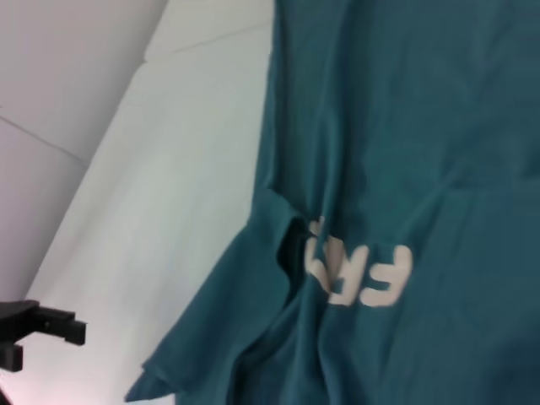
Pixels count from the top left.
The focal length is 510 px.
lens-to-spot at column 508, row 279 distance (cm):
30
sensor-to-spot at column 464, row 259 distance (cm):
33
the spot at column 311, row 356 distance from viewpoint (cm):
37
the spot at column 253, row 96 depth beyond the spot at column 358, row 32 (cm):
10
